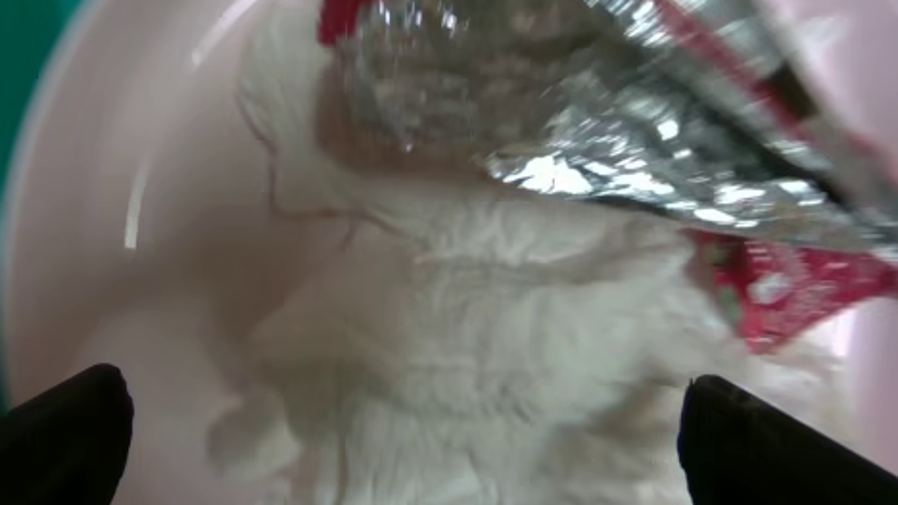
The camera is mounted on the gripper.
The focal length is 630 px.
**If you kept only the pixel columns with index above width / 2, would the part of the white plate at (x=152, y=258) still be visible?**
No

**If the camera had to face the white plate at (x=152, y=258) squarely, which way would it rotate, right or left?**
Left

